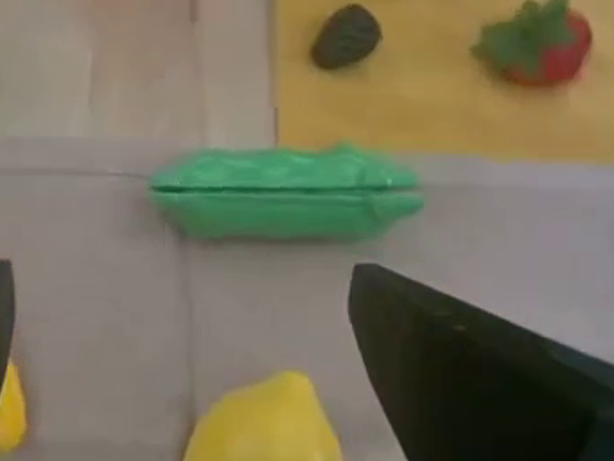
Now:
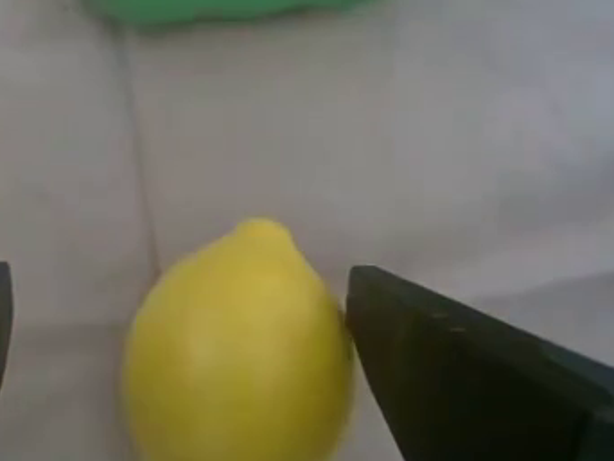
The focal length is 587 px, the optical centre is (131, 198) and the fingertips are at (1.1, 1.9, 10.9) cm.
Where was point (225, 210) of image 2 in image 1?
[248, 373]
